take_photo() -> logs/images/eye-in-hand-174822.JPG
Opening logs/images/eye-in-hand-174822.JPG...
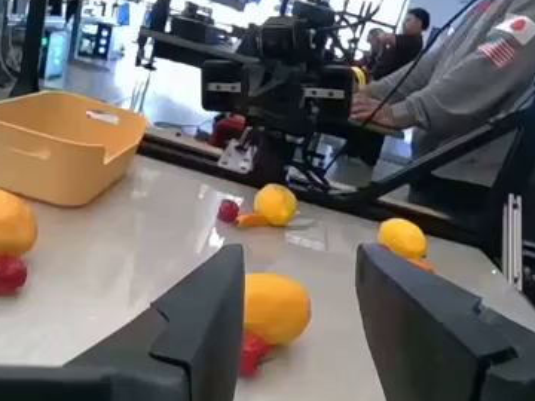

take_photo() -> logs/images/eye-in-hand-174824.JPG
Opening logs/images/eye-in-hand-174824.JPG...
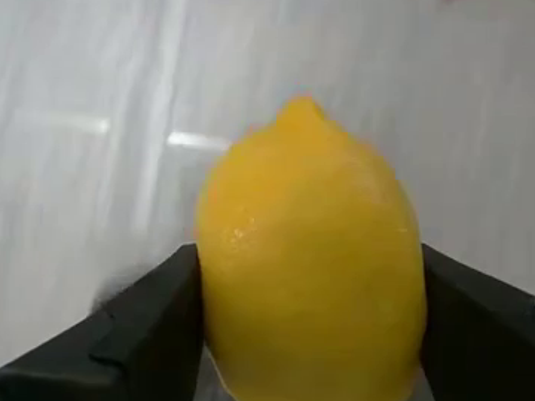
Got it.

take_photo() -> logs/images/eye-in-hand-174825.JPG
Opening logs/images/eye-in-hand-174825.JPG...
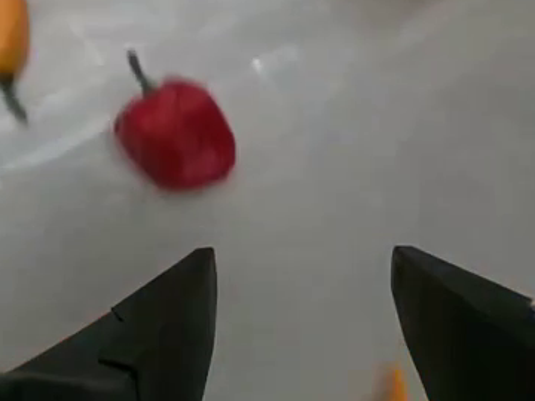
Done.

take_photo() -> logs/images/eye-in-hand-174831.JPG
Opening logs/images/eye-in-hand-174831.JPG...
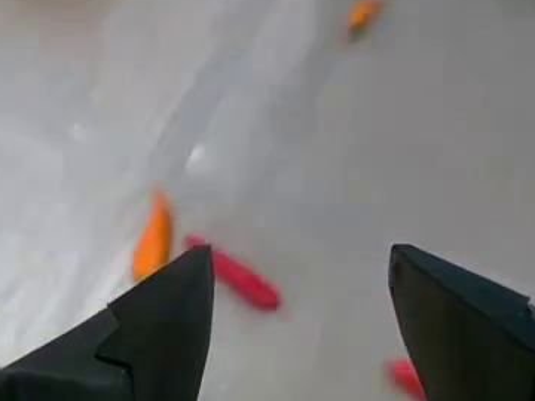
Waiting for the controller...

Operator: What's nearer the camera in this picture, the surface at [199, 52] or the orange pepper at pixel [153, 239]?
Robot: Between the surface at [199, 52] and the orange pepper at pixel [153, 239], the lens is nearest to the orange pepper at pixel [153, 239].
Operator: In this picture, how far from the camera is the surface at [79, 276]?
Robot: The scene depth at the surface at [79, 276] is 24 centimeters.
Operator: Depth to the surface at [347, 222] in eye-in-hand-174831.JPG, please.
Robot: The surface at [347, 222] in eye-in-hand-174831.JPG sits 29 centimeters from the camera.
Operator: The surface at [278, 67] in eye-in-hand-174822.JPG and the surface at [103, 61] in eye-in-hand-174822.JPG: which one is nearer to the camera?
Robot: Weighing the surface at [278, 67] in eye-in-hand-174822.JPG against the surface at [103, 61] in eye-in-hand-174822.JPG for camera distance, the nearer is the surface at [278, 67] in eye-in-hand-174822.JPG.
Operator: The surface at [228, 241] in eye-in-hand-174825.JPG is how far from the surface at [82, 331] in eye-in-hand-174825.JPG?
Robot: Taking depth into account, the surface at [82, 331] in eye-in-hand-174825.JPG and the surface at [228, 241] in eye-in-hand-174825.JPG are 9 centimeters apart.
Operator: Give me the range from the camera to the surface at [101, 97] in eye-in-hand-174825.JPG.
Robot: The surface at [101, 97] in eye-in-hand-174825.JPG is at a depth of 14 centimeters.
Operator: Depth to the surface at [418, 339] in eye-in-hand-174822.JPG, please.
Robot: The camera is separated from the surface at [418, 339] in eye-in-hand-174822.JPG by 8 centimeters.
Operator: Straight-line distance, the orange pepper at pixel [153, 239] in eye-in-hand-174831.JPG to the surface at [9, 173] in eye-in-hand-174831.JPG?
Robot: The actual distance between the orange pepper at pixel [153, 239] in eye-in-hand-174831.JPG and the surface at [9, 173] in eye-in-hand-174831.JPG is close to 9 centimeters.
